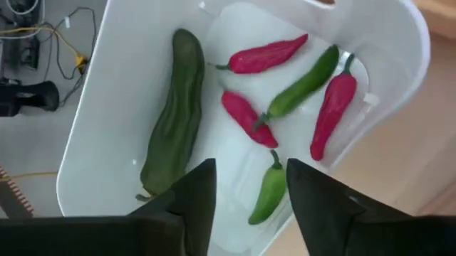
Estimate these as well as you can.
How far forward must the end effector still travel before its fingertips draw even with the small red plastic chilli seen at column 340, row 89? Round it. Write numbers in words.
four centimetres
Would a move to the left bring the gripper in line with the white bin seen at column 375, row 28? True or false?
false
Before grasping, in my camera's picture, do I need to go up or down to point straight at the small red plastic chilli seen at column 340, row 89?
up
The gripper should point straight at the stem seen at column 345, row 71. How far must it move in each in-plane direction? Round it. Write numbers in words.
right by six centimetres, up by four centimetres
How far do you have to raise or lower the gripper, in its own frame, to point straight at the white bin? Round it. Write numbers in words.
up by six centimetres
Forward gap along the gripper's pointing direction between gripper tips and the stem seen at column 345, row 71? Round it. Write numbers in words.
four centimetres
